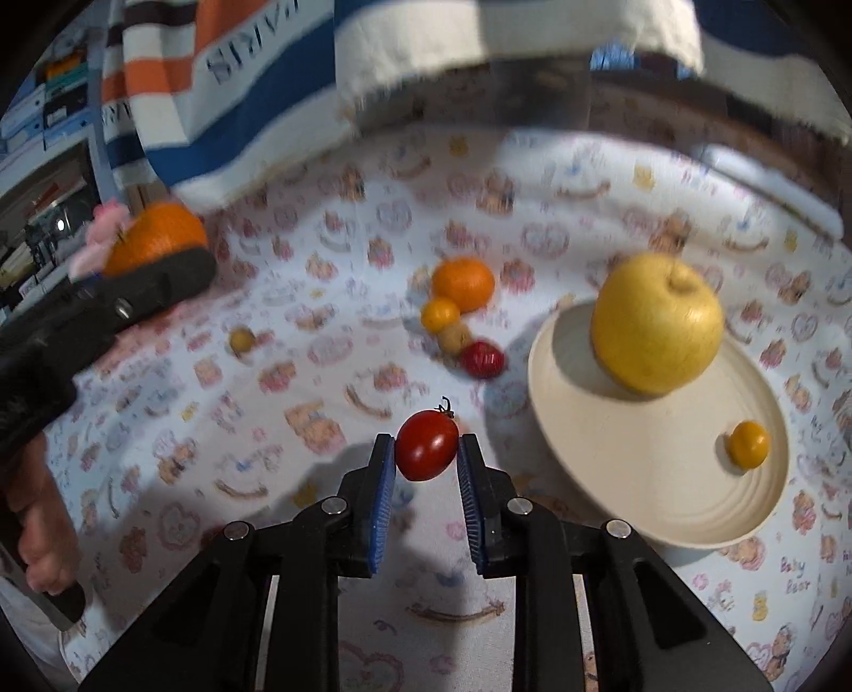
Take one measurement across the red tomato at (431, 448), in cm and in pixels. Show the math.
Real span ≈ 2.4 cm
Opposite edges: (412, 415), (445, 470)
Apparent span = √((445 - 412)² + (470 - 415)²) = 64 px
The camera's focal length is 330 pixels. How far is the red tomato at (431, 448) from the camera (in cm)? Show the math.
Distance from the camera = focal length × real span / apparent span = 330 × 2.4 / 64 = 12.4 cm
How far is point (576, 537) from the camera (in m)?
0.07
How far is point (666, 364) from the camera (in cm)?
14.1
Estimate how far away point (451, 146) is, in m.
0.20
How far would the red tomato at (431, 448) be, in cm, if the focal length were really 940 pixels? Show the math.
Distance from the camera = focal length × real span / apparent span = 940 × 2.4 / 64 = 35.2 cm
